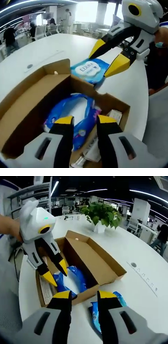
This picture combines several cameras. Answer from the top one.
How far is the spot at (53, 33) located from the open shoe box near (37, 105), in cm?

331.8 cm

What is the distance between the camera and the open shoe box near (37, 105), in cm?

11.5 cm

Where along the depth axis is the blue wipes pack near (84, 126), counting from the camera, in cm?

12.7 cm

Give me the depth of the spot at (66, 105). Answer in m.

0.156 m

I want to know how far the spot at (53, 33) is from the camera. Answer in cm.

235.0 cm

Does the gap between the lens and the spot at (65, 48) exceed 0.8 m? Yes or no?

no

